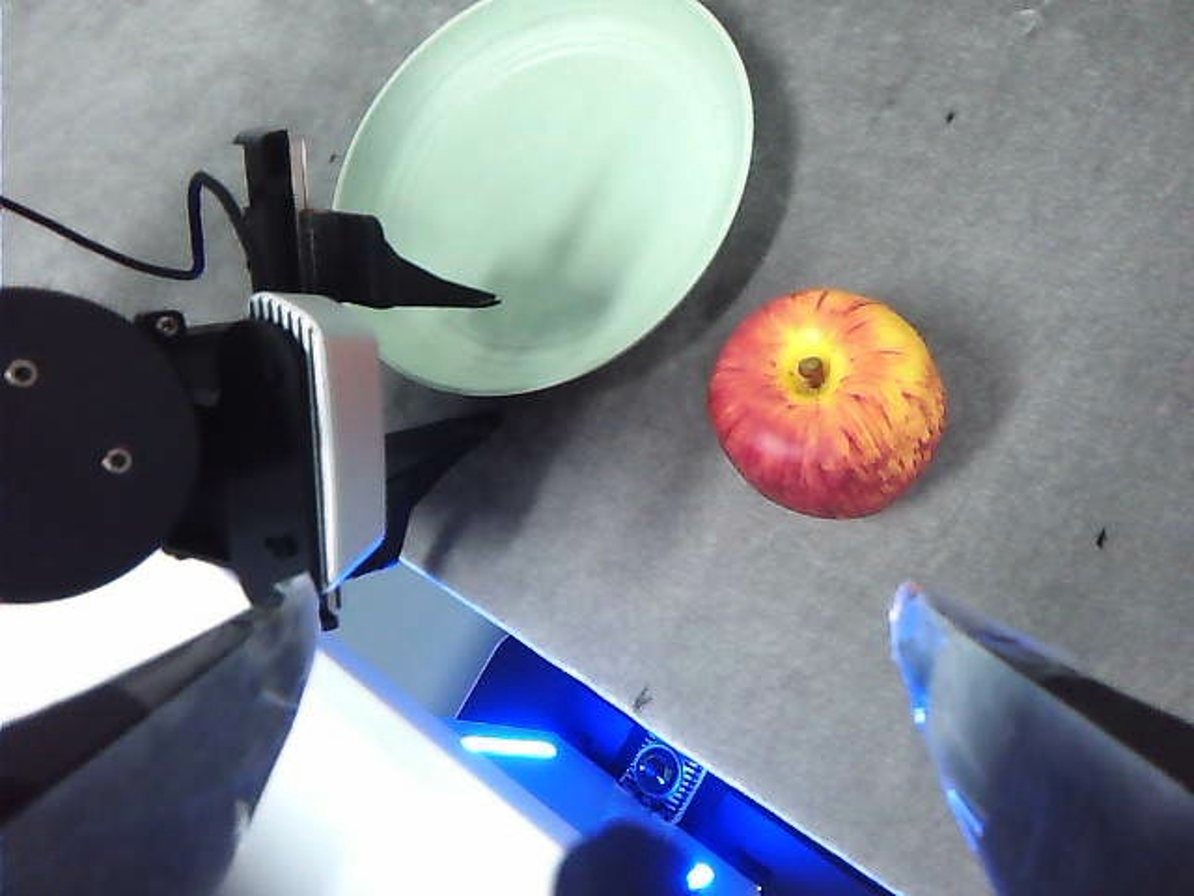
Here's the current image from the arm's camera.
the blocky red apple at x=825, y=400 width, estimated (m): 0.072
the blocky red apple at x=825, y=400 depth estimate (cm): 24.9
